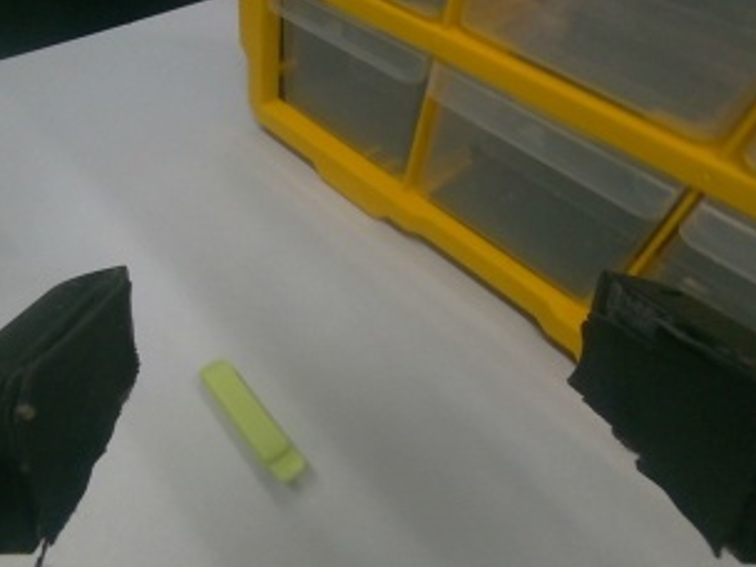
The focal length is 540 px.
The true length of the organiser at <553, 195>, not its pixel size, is 4.3 inches.
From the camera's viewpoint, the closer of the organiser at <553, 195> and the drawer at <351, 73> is the organiser.
